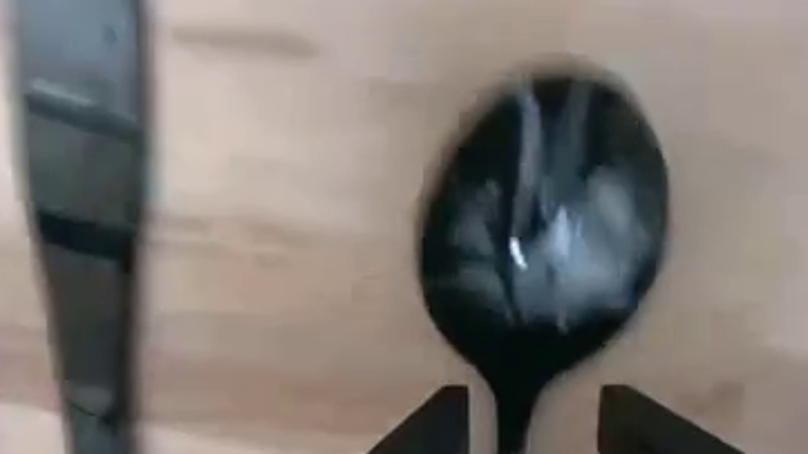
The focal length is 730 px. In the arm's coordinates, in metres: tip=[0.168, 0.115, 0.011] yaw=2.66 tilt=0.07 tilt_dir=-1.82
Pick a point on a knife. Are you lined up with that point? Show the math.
Knife: at (74, 193)
Spot straight below the gripper: (523, 367)
Error right in the picture: about -0.076 m
Error up in the picture: about 0.029 m
Picture right, in the arm's axes = (cos(yaw), sin(yaw)) = (cos(2.66), sin(2.66)) = (-0.886, 0.463)
Picture up, in the arm's axes = (-sin(yaw), cos(yaw)) = (-0.463, -0.886)
Move = error right * picture right + error up * picture up = -0.076 * (-0.886, 0.463) + 0.029 * (-0.463, -0.886) = (0.054, -0.061) m
Target = tip + move = (0.168, 0.115) + (0.054, -0.061) = (0.222, 0.054) m
Distance to move = sqrt(0.054^2 + (-0.061)^2) = 0.081 m
Lined up (within 0.02 m)? 0.081 >= 0.02, so no
